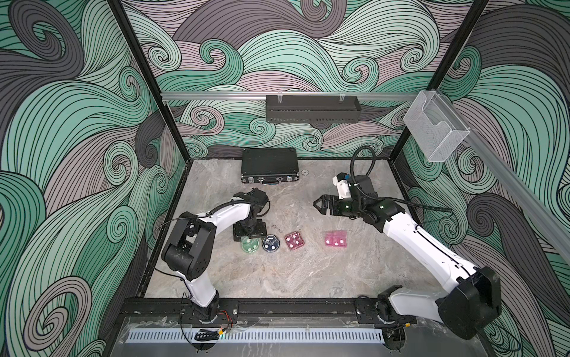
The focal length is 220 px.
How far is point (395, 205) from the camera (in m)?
0.567
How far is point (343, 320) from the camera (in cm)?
73.3
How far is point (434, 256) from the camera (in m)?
0.452
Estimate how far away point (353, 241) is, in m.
0.923
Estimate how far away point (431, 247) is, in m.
0.466
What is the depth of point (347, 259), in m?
0.871
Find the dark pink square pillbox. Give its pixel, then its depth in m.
(294, 240), 0.908 m
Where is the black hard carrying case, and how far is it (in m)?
(273, 167), 1.131 m
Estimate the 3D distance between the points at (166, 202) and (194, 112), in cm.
46.8
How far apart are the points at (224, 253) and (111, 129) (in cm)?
60.5
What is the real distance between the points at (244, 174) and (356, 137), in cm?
64.0
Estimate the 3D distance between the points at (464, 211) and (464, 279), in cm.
52.2
